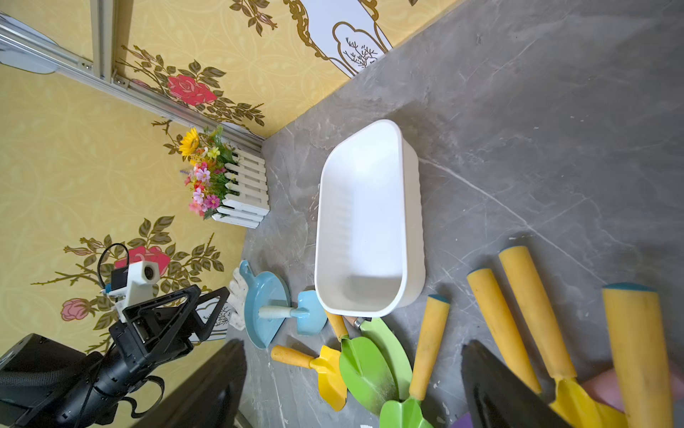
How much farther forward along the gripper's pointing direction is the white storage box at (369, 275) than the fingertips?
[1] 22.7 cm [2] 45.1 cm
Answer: [1]
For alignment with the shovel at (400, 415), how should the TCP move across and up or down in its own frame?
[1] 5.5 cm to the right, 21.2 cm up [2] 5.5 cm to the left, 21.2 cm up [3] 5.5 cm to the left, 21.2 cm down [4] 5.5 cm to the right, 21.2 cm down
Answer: [4]
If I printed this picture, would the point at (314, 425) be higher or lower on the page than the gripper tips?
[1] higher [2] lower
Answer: [2]
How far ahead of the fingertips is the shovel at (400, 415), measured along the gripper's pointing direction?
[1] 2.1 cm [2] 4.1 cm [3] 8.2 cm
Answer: [3]
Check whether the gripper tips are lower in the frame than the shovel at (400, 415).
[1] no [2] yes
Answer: [1]
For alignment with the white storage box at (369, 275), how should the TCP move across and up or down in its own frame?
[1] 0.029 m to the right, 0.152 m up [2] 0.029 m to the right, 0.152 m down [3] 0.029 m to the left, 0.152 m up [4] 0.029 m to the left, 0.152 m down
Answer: [2]
